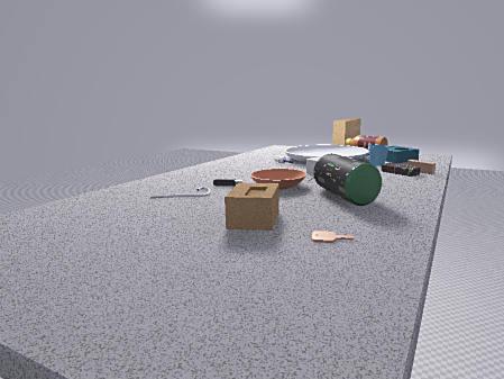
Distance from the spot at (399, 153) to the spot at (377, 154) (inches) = 3.0
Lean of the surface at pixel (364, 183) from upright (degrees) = 0
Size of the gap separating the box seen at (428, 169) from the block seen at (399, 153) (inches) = 3.2
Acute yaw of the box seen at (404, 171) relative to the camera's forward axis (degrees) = 35
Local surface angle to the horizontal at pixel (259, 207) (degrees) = 90
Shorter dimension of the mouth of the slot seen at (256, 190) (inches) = 1.0
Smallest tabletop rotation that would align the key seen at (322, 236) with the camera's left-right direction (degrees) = 14
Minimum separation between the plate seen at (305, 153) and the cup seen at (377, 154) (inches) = 0.4
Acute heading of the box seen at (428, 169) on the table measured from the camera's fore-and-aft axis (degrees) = 33
